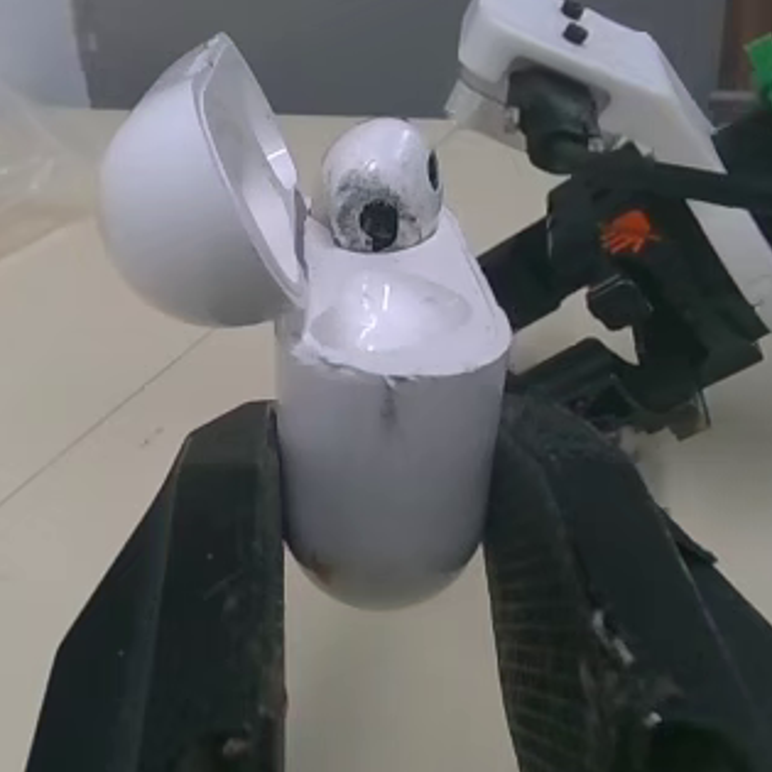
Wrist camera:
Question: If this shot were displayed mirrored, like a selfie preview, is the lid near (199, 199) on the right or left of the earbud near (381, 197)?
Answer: Right.

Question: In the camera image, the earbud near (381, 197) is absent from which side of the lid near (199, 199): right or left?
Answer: Left.

